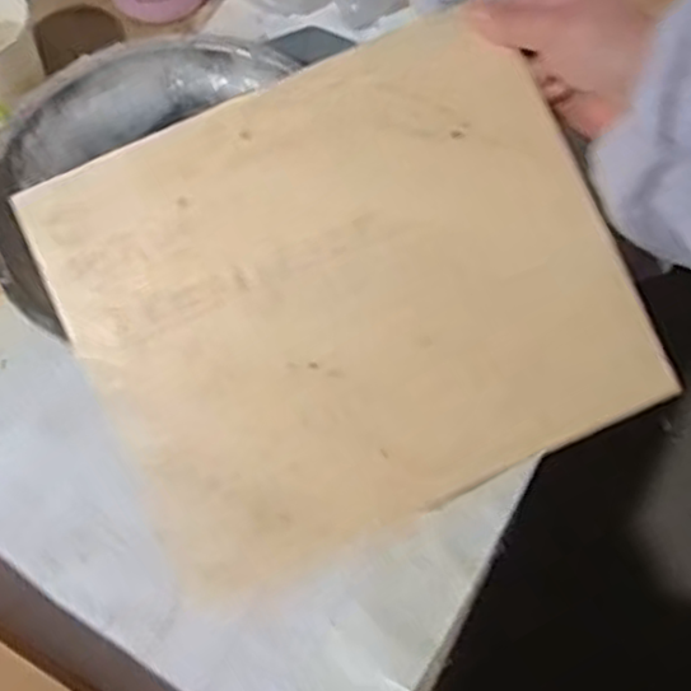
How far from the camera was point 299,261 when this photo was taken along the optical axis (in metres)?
0.452

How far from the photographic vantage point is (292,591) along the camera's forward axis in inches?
19.35

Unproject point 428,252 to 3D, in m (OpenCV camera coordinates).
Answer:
(0.044, -0.049, 0.458)

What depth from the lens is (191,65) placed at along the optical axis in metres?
0.582

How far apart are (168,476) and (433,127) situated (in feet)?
0.754

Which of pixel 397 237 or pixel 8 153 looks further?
pixel 8 153

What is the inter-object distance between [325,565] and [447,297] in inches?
6.83

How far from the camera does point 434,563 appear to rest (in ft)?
1.643

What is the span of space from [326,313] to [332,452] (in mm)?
72

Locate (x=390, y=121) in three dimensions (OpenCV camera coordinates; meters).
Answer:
(0.024, -0.119, 0.461)

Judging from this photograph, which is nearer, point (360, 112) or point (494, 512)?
point (360, 112)

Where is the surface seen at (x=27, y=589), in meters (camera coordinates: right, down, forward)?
(-0.183, 0.141, 0.494)

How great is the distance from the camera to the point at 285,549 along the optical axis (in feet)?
1.435

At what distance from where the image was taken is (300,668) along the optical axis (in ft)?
1.564

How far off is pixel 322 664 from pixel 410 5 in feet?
1.613

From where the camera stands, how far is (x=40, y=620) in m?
0.484

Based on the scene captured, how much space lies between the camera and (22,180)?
0.553m

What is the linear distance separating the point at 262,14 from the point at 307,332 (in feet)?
1.156

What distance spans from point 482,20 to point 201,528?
0.305 metres

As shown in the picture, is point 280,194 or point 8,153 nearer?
point 280,194

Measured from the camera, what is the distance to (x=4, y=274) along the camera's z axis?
0.505 m
